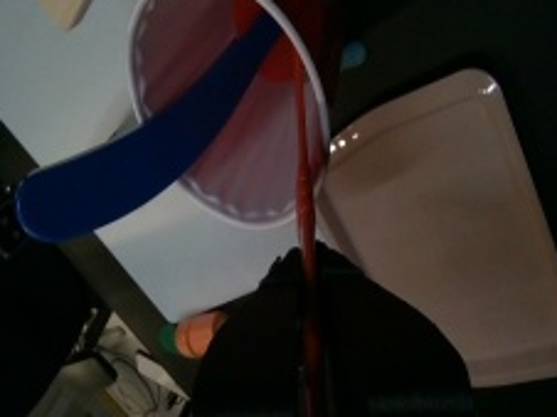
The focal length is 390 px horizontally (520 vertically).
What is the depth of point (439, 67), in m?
0.238
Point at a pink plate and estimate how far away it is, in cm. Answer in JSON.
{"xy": [462, 215], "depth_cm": 28.2}
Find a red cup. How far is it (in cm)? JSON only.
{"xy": [183, 40], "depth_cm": 20.0}
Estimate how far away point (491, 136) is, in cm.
24.6
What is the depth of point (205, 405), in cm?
7.0
